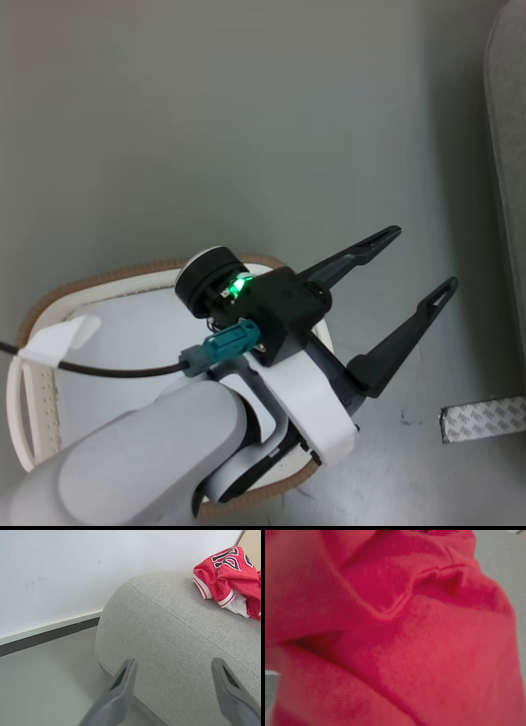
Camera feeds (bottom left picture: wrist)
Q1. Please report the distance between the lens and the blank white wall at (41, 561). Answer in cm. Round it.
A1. approximately 48 centimeters

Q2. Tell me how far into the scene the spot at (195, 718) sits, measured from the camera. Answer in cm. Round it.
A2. approximately 33 centimeters

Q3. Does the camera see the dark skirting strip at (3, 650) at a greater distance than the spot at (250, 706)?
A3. yes

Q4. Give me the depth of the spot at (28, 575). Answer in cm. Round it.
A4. approximately 48 centimeters

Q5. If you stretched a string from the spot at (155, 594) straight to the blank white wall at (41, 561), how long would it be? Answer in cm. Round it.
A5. approximately 29 centimeters

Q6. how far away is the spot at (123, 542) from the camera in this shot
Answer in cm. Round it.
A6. approximately 62 centimeters

